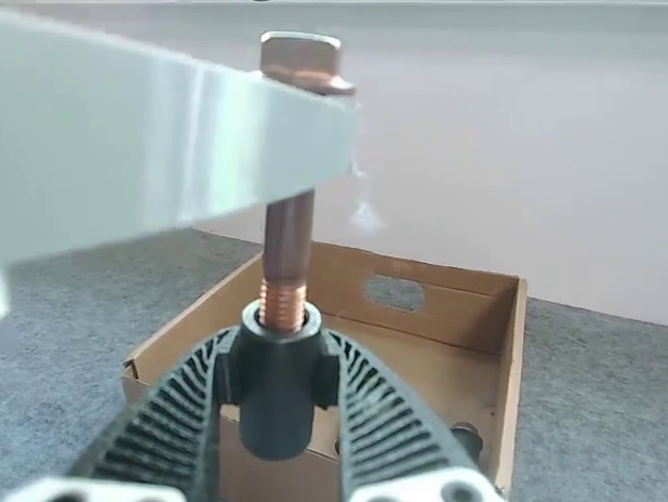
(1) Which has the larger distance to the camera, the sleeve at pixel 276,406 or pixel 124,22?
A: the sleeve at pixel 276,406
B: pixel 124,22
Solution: B
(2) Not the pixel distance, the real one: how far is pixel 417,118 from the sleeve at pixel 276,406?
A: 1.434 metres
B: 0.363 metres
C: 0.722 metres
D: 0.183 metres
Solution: B
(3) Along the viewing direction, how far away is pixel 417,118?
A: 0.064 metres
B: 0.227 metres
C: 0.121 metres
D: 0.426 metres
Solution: D
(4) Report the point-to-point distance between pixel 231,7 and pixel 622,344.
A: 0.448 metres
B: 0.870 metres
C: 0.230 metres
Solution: A
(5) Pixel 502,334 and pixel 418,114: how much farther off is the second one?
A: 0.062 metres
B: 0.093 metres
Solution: A
